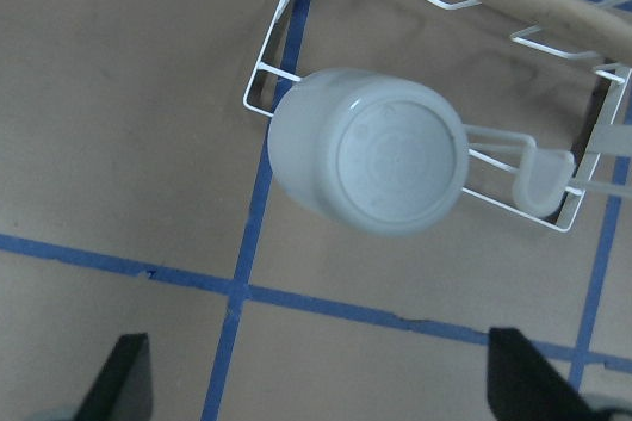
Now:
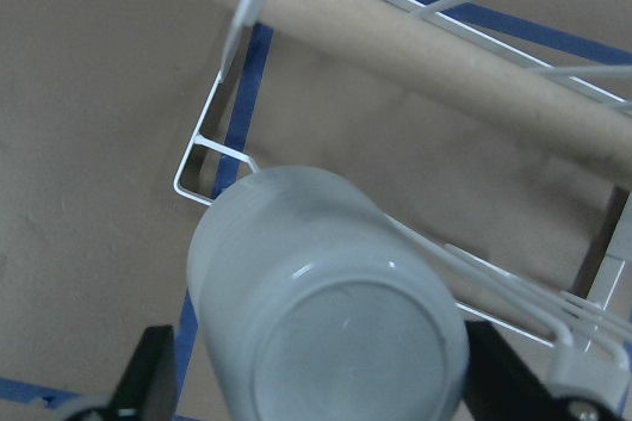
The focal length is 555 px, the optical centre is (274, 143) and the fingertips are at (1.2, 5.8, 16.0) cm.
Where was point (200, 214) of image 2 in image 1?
[264, 123]
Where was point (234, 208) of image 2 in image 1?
[308, 87]
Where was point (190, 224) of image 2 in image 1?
[255, 133]
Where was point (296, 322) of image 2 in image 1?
[364, 126]
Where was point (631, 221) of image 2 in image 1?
[604, 122]
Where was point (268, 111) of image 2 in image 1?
[313, 44]
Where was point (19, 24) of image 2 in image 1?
out of view
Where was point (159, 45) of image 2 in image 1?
out of view
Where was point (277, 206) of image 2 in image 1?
[341, 77]
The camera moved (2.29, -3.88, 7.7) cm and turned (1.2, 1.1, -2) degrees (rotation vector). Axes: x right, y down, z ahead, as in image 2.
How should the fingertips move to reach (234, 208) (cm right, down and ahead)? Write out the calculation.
In image 1: (308, 87)
Lens distortion: small
Without the rotation = (308, 87) rotated by (-1.2, -1.1, 2) degrees = (299, 100)
Shift in y = 100 − 208 = -108 px
Pixels from centre = 100 − 143 = -43 px
Depth = (focal length × move down − pixels from centre × move ahead) / shift = (555 × (-3.88) − (-43) × 7.7) / (-108) = (-2153.4 − (-331.1)) / (-108) = -1822.3 / (-108) = 16.9 cm
Right of the camera = (x − centre x) × depth / focal length = (234 − 274) × 16.9 / 555 = -1.2 cm
Down from the camera = (y − centre y) × depth / focal length = (208 − 143) × 16.9 / 555 = 2.0 cm
From the fingertips = (right, down, depth) − fingertips = (-1.2, 2.0, 16.9) − (1.2, 5.8, 16.0) = (-2.4, -3.8, 0.9) cm
Would closing now pinch that exact spot? no
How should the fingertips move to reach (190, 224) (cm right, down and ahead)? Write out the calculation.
In image 1: (255, 133)
Lens distortion: small
Without the rotation = (255, 133) rotated by (-1.2, -1.1, 2) degrees = (244, 144)
Shift in y = 144 − 224 = -80 px
Pixels from centre = 144 − 143 = 1 px
Depth = (focal length × move down − pixels from centre × move ahead) / shift = (555 × (-3.88) − 1 × 7.7) / (-80) = (-2153.4 − 7.7) / (-80) = -2161.1 / (-80) = 27.0 cm
Right of the camera = (x − centre x) × depth / focal length = (190 − 274) × 27.0 / 555 = -4.1 cm
Down from the camera = (y − centre y) × depth / focal length = (224 − 143) × 27.0 / 555 = 3.9 cm
From the fingertips = (right, down, depth) − fingertips = (-4.1, 3.9, 27.0) − (1.2, 5.8, 16.0) = (-5.3, -1.9, 11.0) cm
Would closing now pinch that exact spot? no
